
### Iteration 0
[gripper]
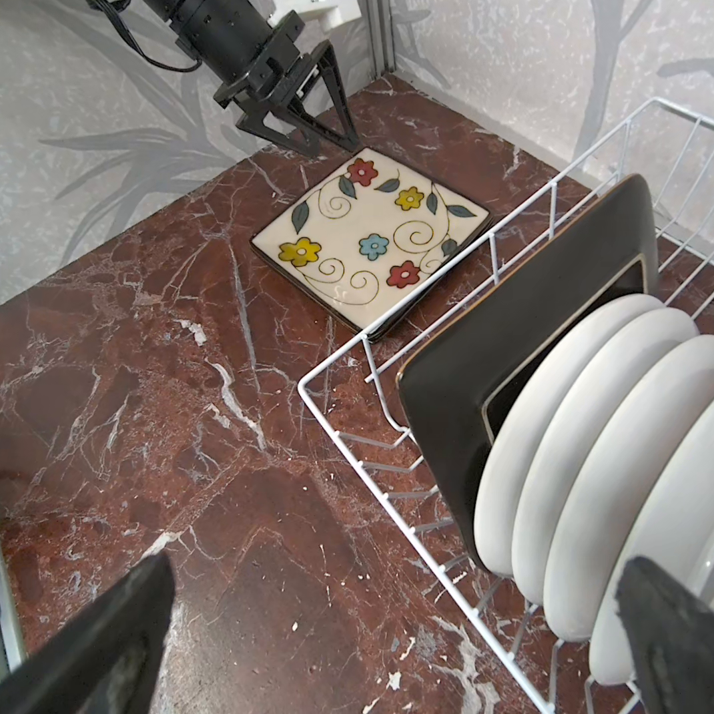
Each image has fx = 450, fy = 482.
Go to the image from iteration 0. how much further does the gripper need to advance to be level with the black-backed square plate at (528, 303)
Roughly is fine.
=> approximately 15 centimetres

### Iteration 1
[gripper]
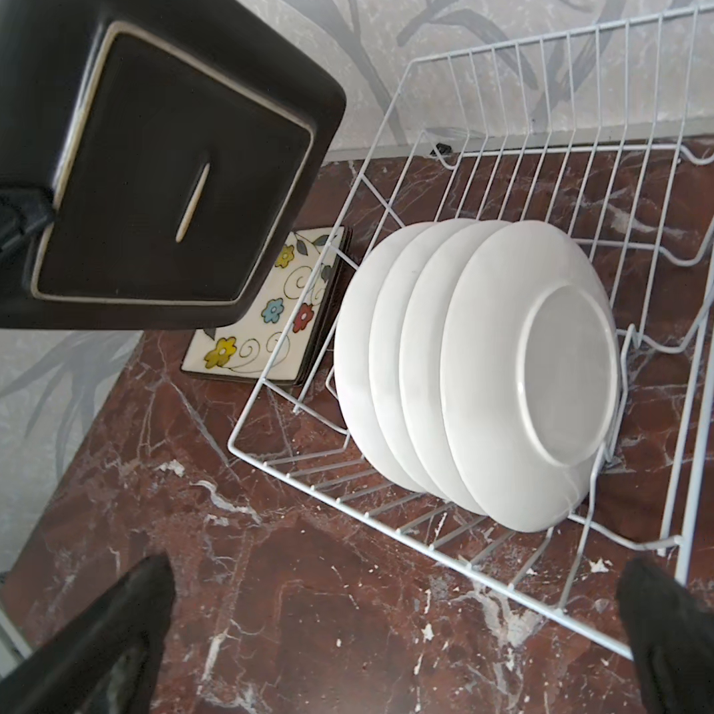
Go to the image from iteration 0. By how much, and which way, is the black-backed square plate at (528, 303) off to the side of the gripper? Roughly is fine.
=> right 8 centimetres
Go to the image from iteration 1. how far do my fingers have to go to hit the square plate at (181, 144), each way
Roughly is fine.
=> left 11 centimetres / up 6 centimetres / forward 19 centimetres
